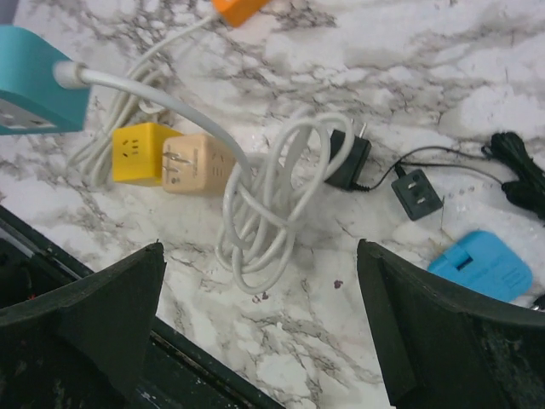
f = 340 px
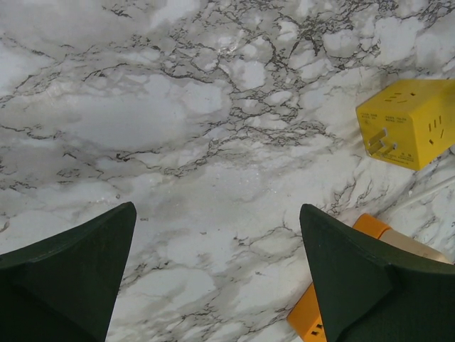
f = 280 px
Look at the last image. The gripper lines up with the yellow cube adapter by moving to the right.
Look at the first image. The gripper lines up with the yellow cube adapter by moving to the left.
